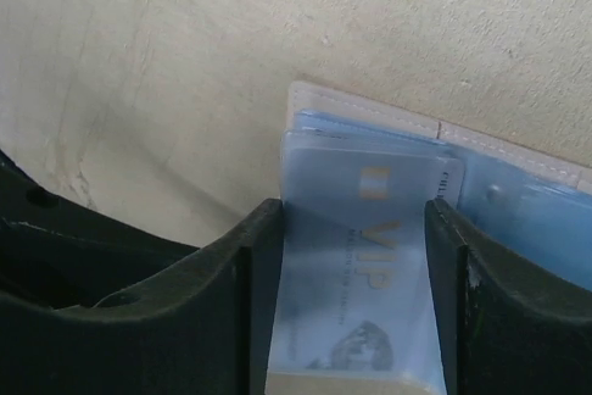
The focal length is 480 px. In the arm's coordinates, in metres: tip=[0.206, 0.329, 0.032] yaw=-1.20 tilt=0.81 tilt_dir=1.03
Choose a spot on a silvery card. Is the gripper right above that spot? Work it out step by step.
Silvery card: pixel (363, 261)
Where the gripper would land: (357, 207)
Error right in the picture ≈ 0.001 m
Error up in the picture ≈ -0.020 m
Picture right, in the arm's axes = (cos(yaw), sin(yaw)) = (cos(-1.20), sin(-1.20)) = (0.362, -0.932)
Picture up, in the arm's axes = (-sin(yaw), cos(yaw)) = (0.932, 0.362)
Move = error right · picture right + error up · picture up = 0.001 · (0.362, -0.932) + (-0.020) · (0.932, 0.362) = (-0.018, -0.008) m
Goal = tip + move = (0.206, 0.329) + (-0.018, -0.008) = (0.188, 0.321) m
Length of the move = √((-0.018)² + (-0.008)²) = 0.01970 m
Lined up (within 0.02 m)? 0.01970 < 0.02, so yes
